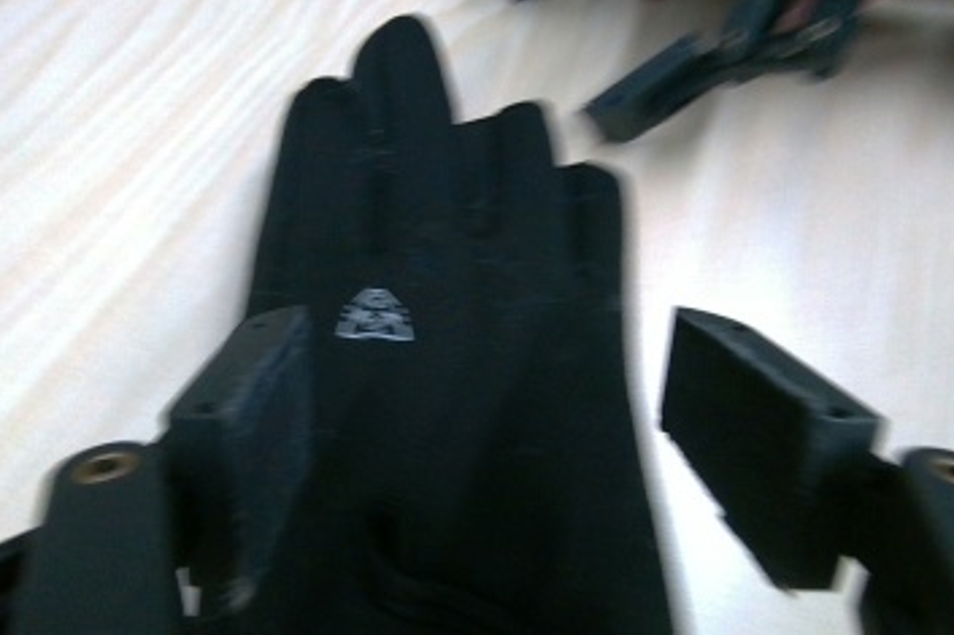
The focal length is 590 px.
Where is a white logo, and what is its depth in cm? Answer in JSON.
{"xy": [377, 317], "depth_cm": 16.9}
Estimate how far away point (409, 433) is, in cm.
15.2
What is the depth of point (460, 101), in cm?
21.6
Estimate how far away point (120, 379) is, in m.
0.16
